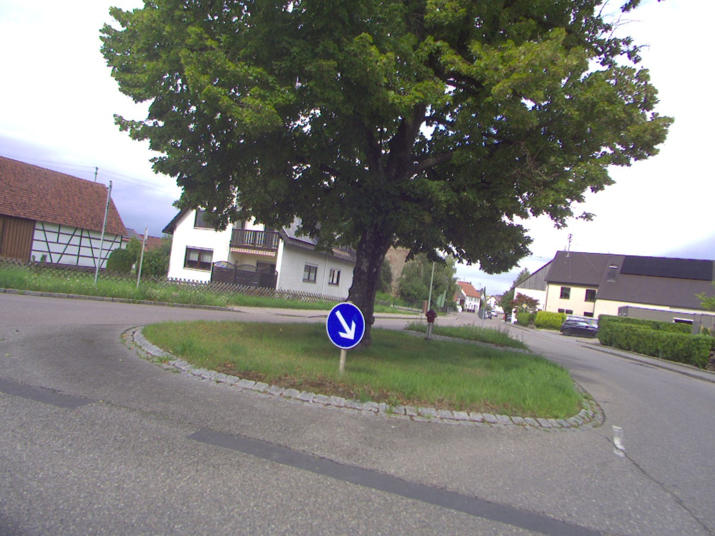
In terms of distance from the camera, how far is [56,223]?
125 ft

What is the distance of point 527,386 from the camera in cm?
700

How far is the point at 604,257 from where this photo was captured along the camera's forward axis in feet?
159

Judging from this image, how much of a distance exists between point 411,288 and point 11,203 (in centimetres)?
3564

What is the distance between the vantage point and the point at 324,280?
112ft

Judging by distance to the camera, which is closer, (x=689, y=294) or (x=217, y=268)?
(x=217, y=268)

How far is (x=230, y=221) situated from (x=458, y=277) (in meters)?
69.4

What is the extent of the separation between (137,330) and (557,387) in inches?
305

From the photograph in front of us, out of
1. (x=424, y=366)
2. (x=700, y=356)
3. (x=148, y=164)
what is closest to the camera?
(x=148, y=164)

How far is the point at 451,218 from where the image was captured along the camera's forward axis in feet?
28.4

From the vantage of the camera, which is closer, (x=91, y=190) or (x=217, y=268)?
(x=217, y=268)

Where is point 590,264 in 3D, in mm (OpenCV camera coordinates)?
(25582, -355, 48441)

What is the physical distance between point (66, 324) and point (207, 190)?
3.69m

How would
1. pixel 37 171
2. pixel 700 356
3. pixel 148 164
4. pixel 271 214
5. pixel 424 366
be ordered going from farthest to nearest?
pixel 37 171 → pixel 700 356 → pixel 271 214 → pixel 424 366 → pixel 148 164

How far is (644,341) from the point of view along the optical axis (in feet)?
72.1

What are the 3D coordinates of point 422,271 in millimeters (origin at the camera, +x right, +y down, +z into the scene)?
(7788, 453, 53228)

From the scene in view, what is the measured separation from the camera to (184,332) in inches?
326

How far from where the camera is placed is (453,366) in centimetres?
860

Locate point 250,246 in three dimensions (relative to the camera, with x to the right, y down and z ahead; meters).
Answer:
(-7.21, -1.39, 29.59)

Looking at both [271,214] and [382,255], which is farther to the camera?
[271,214]

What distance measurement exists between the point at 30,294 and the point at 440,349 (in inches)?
451

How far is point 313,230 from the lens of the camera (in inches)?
415

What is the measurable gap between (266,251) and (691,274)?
1577 inches
